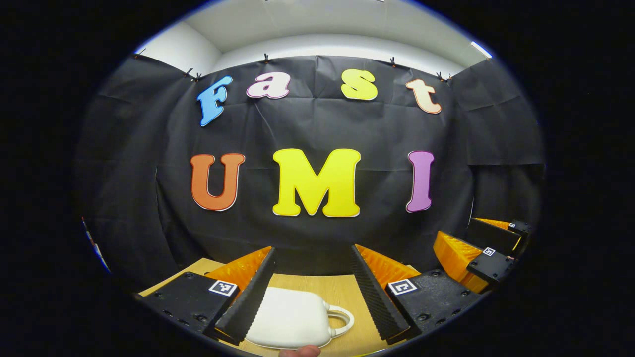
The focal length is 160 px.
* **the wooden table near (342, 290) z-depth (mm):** 475
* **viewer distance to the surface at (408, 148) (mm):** 579
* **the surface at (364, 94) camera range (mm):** 561
